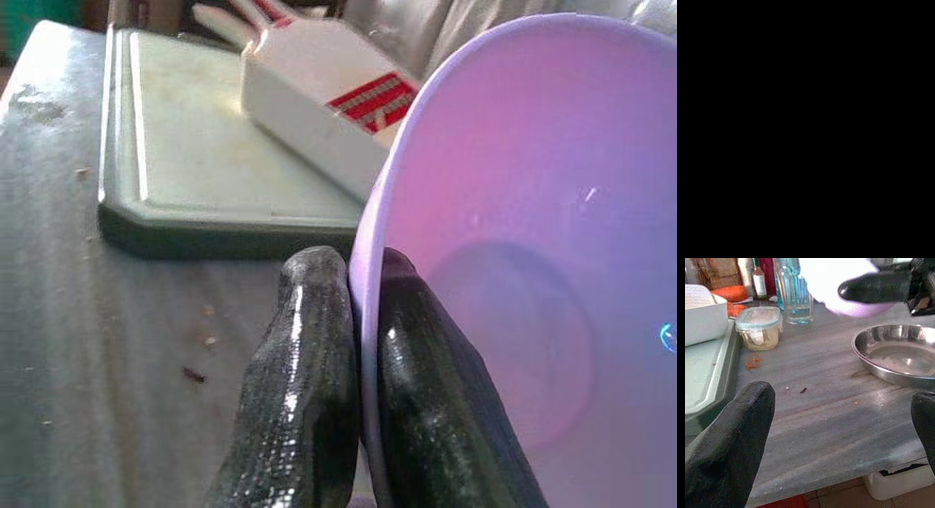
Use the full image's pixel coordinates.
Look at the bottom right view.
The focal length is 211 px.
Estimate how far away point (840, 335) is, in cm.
37.1
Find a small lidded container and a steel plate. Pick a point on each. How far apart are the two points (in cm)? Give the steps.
Small lidded container: at (759, 326), depth ≈ 29.9 cm
Steel plate: at (917, 355), depth ≈ 29.4 cm
Difference across the image ≈ 22.7 cm
Depth difference = 29.9 - 29.4 = 0.5 cm
Total distance = √(difference across the image² + depth difference²) = √(22.7² + 0.5²) = 22.7 cm
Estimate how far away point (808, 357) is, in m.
0.30
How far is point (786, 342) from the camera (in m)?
0.35
